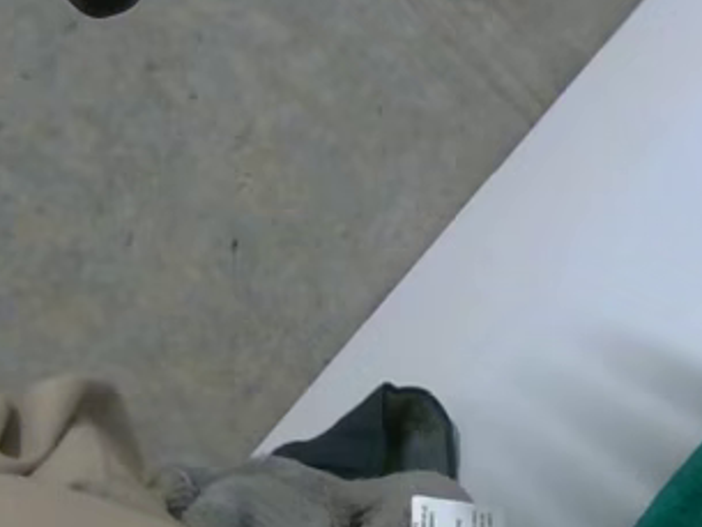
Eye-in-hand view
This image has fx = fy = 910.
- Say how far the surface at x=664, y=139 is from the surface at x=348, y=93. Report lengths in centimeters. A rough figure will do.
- Around 23 cm.
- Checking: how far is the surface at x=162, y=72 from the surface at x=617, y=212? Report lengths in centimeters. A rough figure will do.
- Around 30 cm.
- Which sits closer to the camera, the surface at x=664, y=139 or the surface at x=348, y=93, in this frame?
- The surface at x=664, y=139.
